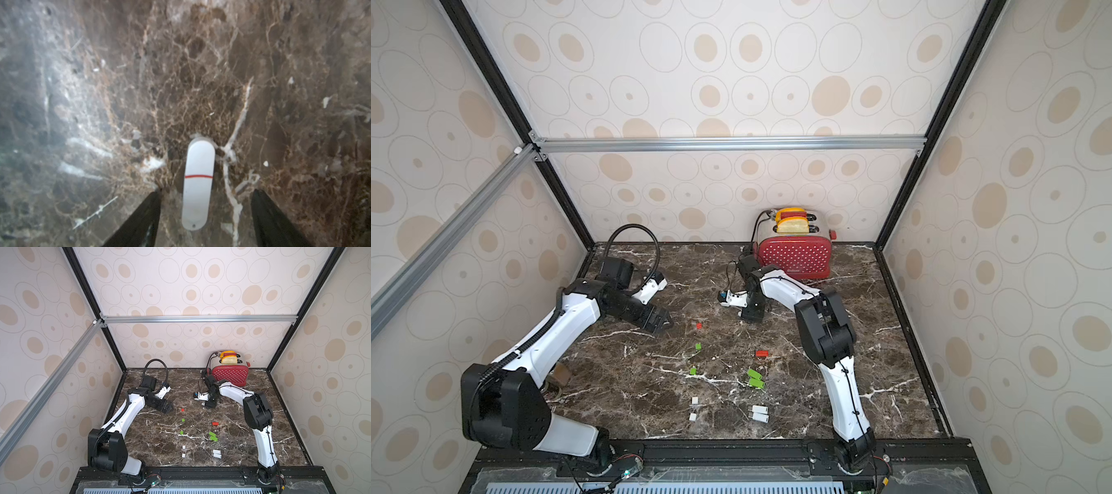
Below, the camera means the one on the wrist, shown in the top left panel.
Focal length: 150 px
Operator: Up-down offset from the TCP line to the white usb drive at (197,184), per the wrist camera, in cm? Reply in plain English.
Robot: 1.2 centimeters up relative to the gripper axis.
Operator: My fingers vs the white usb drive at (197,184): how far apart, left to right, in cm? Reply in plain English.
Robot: 0.7 centimeters left or so.
